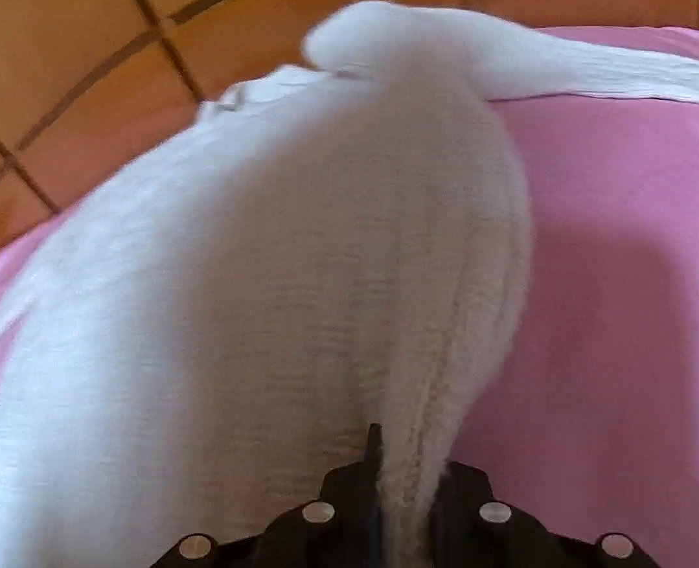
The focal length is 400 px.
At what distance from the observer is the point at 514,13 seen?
1.338 feet

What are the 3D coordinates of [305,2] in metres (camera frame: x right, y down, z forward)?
(-0.065, -0.356, 0.409)

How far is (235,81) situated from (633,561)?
0.59 metres

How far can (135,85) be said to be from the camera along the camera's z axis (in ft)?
1.53

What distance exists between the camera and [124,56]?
42.7 centimetres

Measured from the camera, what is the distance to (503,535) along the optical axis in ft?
0.20

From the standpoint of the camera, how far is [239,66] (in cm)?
47.2

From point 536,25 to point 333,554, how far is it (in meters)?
0.60

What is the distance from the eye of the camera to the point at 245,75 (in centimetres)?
48.2

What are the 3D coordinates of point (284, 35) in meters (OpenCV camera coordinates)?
(-0.093, -0.325, 0.444)

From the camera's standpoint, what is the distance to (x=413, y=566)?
3.13 inches

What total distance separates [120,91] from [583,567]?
0.66m

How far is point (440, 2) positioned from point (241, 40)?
25.6cm

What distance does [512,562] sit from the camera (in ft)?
0.17

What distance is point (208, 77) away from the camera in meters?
0.48

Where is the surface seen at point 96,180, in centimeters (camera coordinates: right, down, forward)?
(-43.7, -18.9, 57.3)

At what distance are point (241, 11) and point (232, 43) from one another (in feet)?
0.16
